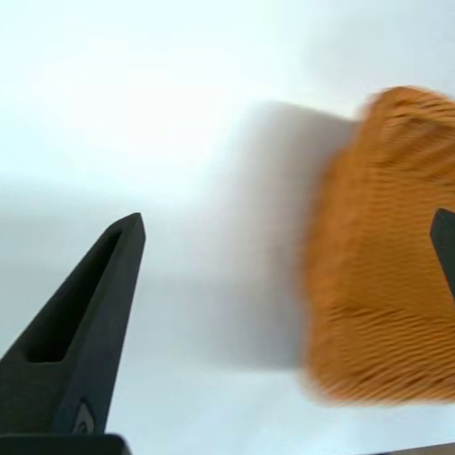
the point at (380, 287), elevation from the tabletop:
0.015 m
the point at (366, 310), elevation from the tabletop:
0.016 m
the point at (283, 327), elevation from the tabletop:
0.000 m
